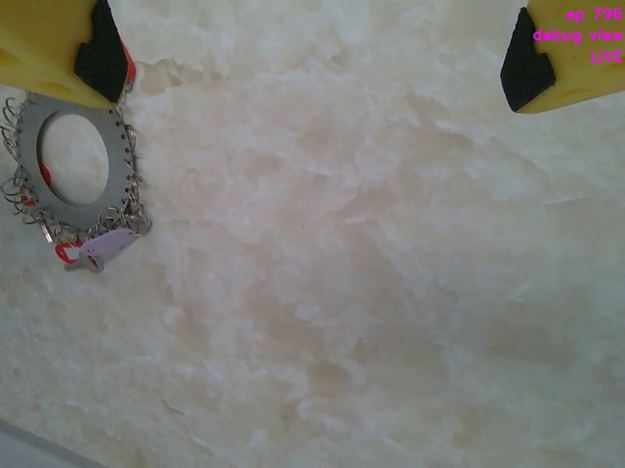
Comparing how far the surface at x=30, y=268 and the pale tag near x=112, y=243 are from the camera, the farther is the surface at x=30, y=268.
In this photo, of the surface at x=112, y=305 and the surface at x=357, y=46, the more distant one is the surface at x=112, y=305.
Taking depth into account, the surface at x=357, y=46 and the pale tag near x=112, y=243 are 26.8 cm apart.
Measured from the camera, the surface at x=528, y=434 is 26.8 cm away.
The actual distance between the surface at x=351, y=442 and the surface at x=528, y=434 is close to 13.5 cm.
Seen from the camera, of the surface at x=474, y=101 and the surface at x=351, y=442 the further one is the surface at x=351, y=442.
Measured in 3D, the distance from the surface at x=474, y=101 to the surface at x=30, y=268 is 45.3 cm.
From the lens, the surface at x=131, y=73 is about 30.7 cm away.
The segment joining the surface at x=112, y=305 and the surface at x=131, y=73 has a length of 21.8 cm.
